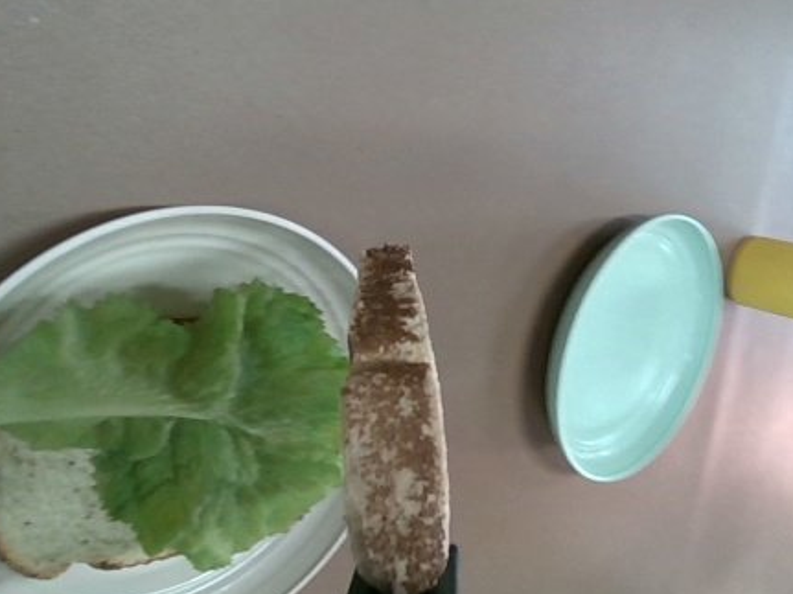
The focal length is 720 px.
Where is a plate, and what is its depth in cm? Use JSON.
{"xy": [639, 322], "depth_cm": 54.3}
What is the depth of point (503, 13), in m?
0.371
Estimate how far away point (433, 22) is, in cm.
34.2
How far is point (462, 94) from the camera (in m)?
0.367
